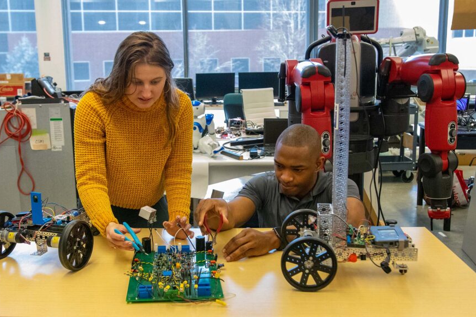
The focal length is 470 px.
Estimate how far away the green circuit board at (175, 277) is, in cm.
118.1
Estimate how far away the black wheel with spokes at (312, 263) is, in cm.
114.6
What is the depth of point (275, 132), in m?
3.117
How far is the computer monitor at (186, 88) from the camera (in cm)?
579.3
